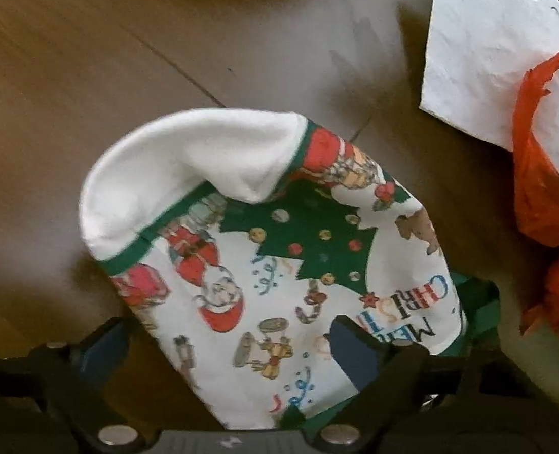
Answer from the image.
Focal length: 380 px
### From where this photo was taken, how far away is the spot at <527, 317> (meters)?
About 0.233 meters

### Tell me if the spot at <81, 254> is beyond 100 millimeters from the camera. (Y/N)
Y

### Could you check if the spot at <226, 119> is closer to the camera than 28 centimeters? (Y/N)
Y

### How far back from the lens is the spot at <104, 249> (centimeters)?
About 13.5 centimeters

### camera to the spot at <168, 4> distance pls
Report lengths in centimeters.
About 14.4 centimeters

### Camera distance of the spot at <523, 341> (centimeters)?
About 23.7 centimeters

